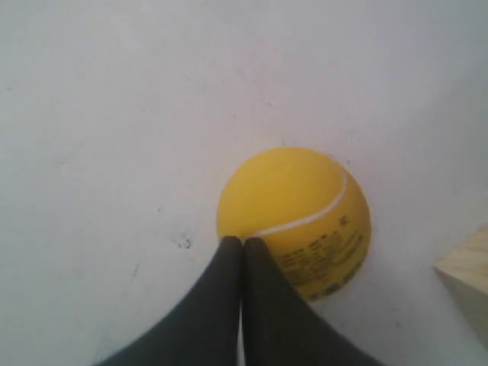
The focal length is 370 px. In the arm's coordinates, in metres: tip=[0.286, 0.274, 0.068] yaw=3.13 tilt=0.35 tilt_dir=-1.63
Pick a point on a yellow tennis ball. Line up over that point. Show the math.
Yellow tennis ball: pixel (297, 207)
Spot straight below the gripper: (237, 236)
Gap right in the image ~ 0.020 m
Gap up in the image ~ 0.018 m
Image right, in the arm's axes = (cos(yaw), sin(yaw)) = (cos(3.13), sin(3.13)) = (-1.000, 0.012)
Image up, in the arm's axes = (-sin(yaw), cos(yaw)) = (-0.012, -1.000)
Move = gap right * image right + gap up * image up = 0.020 * (-1.000, 0.012) + 0.018 * (-0.012, -1.000) = (-0.020, -0.018) m
New position = tip + move = (0.286, 0.274) + (-0.020, -0.018) = (0.266, 0.256) m
Length of the move = sqrt((-0.020)**2 + (-0.018)**2) = 0.027 m
Lined up before moving (within 0.02 m)? 0.027 >= 0.02, so no
